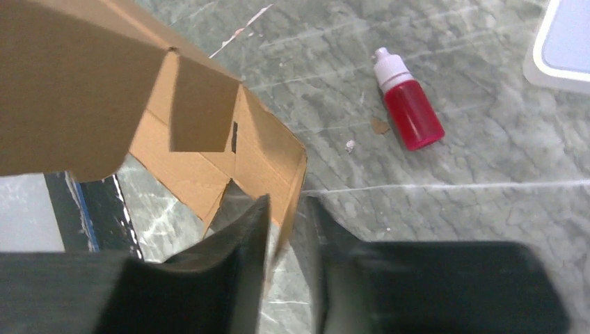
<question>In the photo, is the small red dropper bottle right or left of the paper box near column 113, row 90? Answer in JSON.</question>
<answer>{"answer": "right"}</answer>
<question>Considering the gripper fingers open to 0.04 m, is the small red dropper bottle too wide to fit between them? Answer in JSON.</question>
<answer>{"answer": false}</answer>
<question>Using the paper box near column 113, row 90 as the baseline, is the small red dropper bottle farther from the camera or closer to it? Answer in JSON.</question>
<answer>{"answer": "farther"}</answer>
